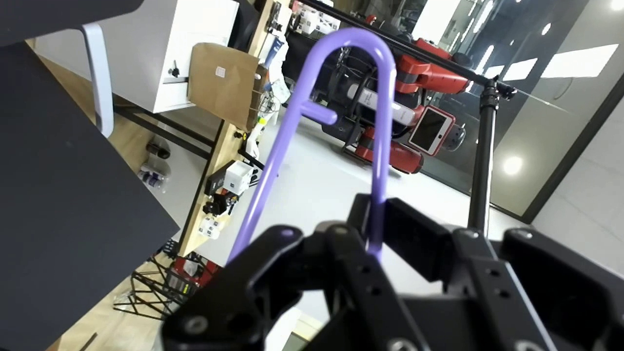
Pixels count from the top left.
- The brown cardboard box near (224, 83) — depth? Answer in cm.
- 136.9 centimeters.
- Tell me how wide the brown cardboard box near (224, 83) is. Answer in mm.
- Close to 284 millimeters.
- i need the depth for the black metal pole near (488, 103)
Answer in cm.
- The camera is 64.4 centimeters from the black metal pole near (488, 103).
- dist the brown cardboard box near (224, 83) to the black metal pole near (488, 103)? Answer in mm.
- I get 1003 millimeters.
